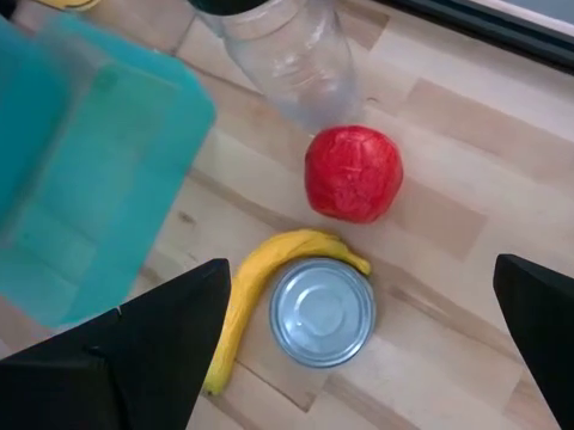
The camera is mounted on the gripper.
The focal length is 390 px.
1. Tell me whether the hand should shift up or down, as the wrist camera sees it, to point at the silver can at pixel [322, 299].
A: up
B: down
B
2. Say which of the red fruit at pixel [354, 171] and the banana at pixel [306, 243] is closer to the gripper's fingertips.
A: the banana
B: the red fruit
B
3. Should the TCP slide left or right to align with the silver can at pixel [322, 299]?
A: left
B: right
A
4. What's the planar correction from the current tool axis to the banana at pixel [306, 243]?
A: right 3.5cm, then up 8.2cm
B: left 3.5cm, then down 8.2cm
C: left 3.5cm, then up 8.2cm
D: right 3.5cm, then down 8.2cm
B
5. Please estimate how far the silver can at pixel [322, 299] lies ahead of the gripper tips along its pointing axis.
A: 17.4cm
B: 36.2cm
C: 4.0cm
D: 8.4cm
A
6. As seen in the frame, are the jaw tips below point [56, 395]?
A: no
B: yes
A
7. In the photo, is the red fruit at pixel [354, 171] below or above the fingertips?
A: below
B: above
B
